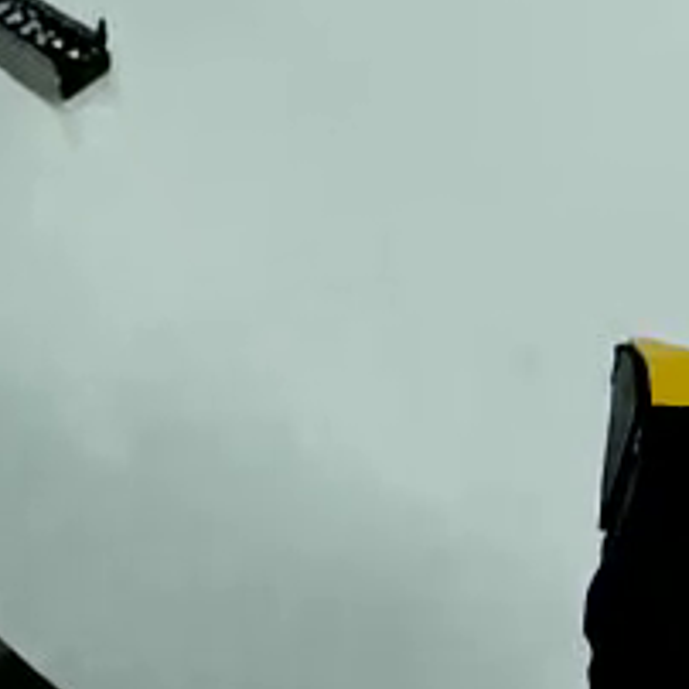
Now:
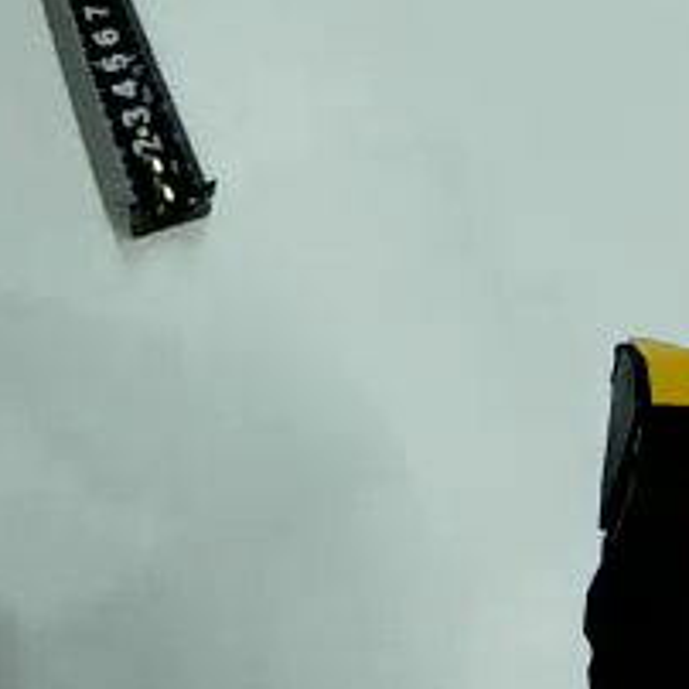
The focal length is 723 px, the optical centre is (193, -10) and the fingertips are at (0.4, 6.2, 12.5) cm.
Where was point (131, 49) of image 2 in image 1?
out of view
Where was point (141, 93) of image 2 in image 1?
[28, 15]
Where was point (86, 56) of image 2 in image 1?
out of view
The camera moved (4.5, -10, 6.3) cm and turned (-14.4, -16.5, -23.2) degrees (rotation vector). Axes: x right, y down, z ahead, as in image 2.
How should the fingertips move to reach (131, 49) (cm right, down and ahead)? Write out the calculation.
In image 1: out of view, so can't triangulate
Depth by eye ≈ 22.9 cm
Right of the camera = (x − centre x) × depth / focal length = (131 − 193) × 22.9 / 723 = -2.0 cm
Down from the camera = (y − centre y) × depth / focal length = (49 − (-10)) × 22.9 / 723 = 1.9 cm
Offset = (right, down, depth) − fingertips = (-2.0, 1.9, 22.9) − (0.4, 6.2, 12.5) = (-2.4, -4.3, 10.4) cm
Would closing now pinch that exact spot? no
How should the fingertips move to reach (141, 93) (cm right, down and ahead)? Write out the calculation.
In image 1: (28, 15)
Lens distortion: small
With the camera's turn undone = (28, 15) rotated by (14.4, 16.5, 23.2) degrees = (273, -190)
Shift in y = -190 − 93 = -283 px
Pixels from centre = -190 − (-10) = -180 px
Depth = (focal length × move down − pixels from centre × move ahead) / shift = (723 × (-10) − (-180) × 6.3) / (-283) = (-7230 − (-1134)) / (-283) = -6096 / (-283) = 21.5 cm
Right of the camera = (x − centre x) × depth / focal length = (141 − 193) × 21.5 / 723 = -1.5 cm
Down from the camera = (y − centre y) × depth / focal length = (93 − (-10)) × 21.5 / 723 = 3.1 cm
Offset = (right, down, depth) − fingertips = (-1.5, 3.1, 21.5) − (0.4, 6.2, 12.5) = (-1.9, -3.1, 9.0) cm
Would closing now pinch that exact spot? no
